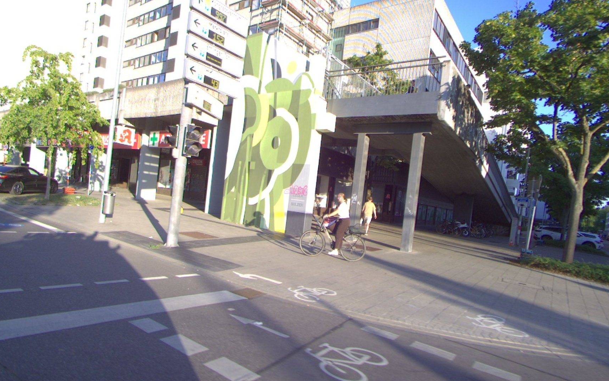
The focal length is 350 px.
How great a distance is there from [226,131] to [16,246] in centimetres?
1258

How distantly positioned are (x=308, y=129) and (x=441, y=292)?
321 inches

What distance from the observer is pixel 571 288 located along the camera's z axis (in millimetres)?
9599

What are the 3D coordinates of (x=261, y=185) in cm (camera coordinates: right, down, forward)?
(-186, -18, 1494)

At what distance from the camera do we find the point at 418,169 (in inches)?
491

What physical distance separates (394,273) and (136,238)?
7.28 meters

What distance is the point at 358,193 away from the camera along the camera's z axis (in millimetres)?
13782

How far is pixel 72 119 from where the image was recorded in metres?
15.3

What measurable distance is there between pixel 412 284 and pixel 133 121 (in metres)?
20.5

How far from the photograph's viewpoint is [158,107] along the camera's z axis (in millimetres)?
19378

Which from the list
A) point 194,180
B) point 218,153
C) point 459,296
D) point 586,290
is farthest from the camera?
point 194,180

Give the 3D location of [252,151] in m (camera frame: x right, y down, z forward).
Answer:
(-2.32, -1.63, 15.46)

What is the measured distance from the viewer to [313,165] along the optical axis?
1362cm

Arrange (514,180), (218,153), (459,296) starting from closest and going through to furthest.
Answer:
(459,296) → (218,153) → (514,180)

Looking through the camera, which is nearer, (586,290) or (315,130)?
(586,290)

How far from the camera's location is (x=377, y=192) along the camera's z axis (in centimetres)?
2987

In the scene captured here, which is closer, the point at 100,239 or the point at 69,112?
the point at 100,239

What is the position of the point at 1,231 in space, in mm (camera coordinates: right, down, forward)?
(-7648, 1007, 8685)

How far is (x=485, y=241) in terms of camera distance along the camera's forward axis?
22.6 m

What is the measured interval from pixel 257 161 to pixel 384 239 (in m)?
6.58

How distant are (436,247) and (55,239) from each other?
44.8 ft

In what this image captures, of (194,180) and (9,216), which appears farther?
(194,180)

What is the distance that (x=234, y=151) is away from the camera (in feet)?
52.6
